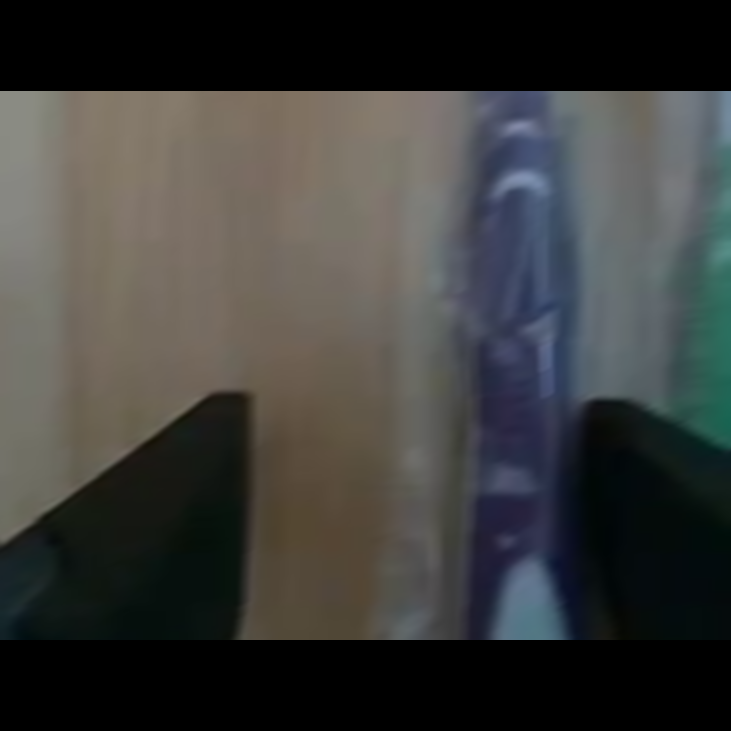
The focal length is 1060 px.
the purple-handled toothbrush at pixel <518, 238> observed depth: 0.109 m
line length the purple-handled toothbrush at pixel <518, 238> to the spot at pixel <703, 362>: 0.023 m
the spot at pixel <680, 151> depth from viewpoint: 0.114 m
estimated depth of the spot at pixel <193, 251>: 0.114 m
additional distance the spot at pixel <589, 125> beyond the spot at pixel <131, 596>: 0.049 m
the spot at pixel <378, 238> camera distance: 0.114 m
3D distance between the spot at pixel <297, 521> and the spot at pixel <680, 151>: 0.057 m
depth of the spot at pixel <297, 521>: 0.111 m
